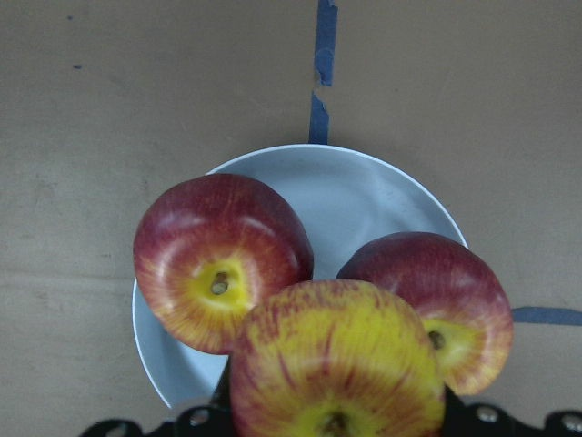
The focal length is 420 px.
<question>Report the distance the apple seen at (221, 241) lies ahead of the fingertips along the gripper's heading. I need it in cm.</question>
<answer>0.5 cm.</answer>
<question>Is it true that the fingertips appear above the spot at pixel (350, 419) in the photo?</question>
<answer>Yes.</answer>
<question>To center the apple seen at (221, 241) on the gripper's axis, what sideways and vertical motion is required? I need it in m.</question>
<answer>Left 0.039 m / up 0.049 m.</answer>
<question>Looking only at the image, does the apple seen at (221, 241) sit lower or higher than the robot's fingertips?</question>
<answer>Higher.</answer>
